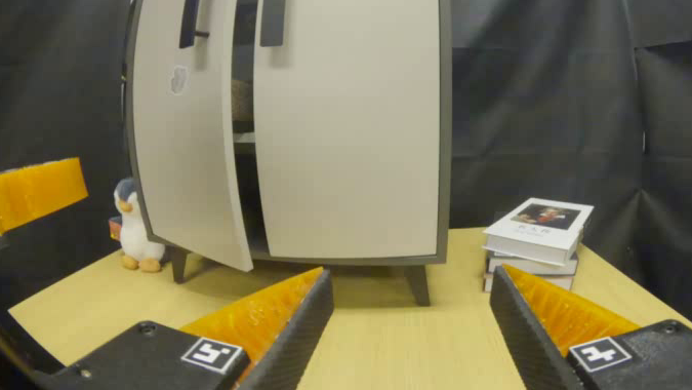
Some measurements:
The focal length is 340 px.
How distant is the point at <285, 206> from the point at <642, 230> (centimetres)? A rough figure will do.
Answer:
121
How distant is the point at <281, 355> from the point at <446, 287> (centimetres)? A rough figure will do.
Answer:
54
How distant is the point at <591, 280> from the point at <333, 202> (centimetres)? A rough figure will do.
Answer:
55
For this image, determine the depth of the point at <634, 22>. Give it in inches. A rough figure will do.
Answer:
24
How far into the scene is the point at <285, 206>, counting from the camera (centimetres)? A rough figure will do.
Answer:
45
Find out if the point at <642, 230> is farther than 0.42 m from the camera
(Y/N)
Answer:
Y
